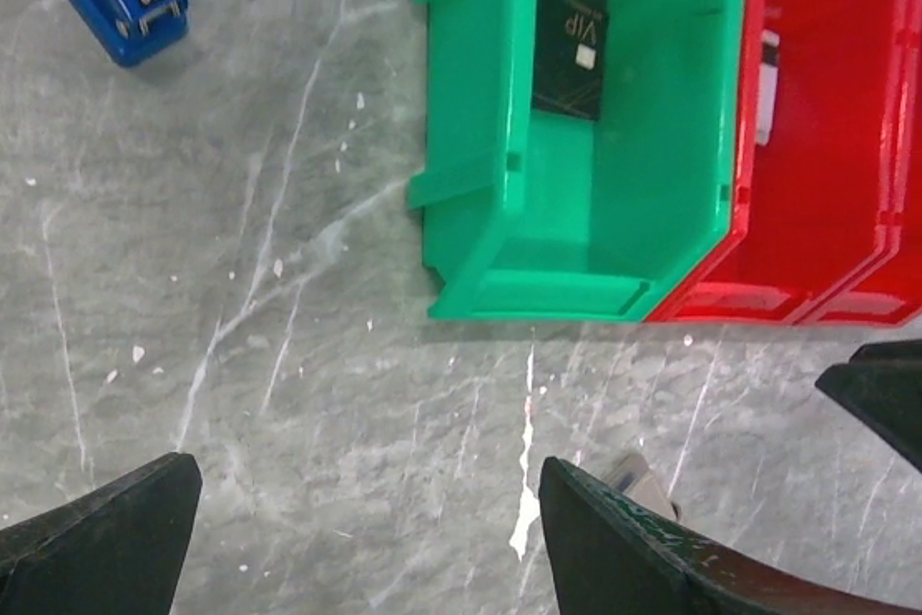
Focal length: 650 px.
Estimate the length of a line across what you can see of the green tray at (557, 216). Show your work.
Physical span ≈ 13.2 cm
Edge pixels: (428, 151), (733, 155)
Apparent span = sqrt((733 - 428)^2 + (155 - 151)^2) = 305 px
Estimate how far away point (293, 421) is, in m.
0.287
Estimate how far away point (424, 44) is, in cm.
29.6
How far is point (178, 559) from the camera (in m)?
0.146
